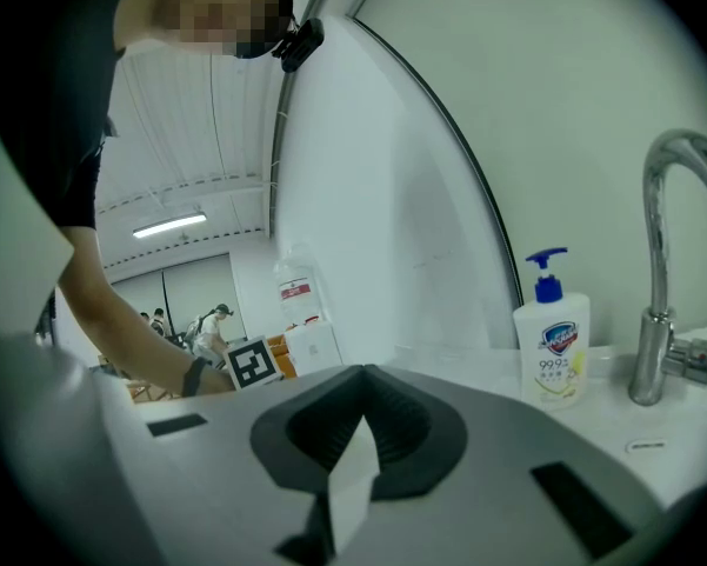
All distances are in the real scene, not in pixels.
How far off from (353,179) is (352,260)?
307mm

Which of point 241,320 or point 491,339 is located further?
point 241,320

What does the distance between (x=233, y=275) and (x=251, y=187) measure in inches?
92.82

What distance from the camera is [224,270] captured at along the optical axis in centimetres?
368.8

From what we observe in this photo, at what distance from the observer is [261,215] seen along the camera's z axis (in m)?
3.34

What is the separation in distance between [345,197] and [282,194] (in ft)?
5.70

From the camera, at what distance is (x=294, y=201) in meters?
1.44

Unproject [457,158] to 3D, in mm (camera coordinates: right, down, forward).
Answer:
(251, -304, 338)

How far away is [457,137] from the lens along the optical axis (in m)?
0.36

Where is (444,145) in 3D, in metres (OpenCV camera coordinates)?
(0.211, -0.324, 0.322)

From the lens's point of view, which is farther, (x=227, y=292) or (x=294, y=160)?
(x=227, y=292)

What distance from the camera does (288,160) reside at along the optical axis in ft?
4.71

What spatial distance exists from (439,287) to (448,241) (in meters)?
0.10

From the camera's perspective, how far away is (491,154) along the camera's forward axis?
30.0cm

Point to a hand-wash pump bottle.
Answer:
[553, 343]

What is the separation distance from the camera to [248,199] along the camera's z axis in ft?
8.69

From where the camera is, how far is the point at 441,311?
0.37 metres

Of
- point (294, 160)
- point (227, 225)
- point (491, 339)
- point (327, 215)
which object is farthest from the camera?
point (227, 225)

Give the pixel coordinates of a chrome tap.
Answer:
(660, 283)
